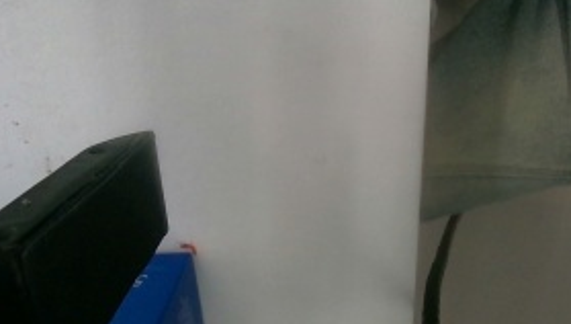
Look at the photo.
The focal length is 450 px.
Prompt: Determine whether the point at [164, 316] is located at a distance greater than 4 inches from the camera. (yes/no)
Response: yes

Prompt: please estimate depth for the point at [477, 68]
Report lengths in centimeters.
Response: 37.2 centimeters from the camera.

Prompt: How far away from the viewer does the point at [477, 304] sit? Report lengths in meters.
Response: 1.097 meters or so.

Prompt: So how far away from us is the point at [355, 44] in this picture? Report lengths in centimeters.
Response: 23.7 centimeters or so.

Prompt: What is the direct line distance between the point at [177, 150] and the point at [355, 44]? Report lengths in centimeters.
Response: They're about 12.0 centimeters apart.

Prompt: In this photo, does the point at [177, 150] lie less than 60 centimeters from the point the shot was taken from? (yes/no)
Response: yes

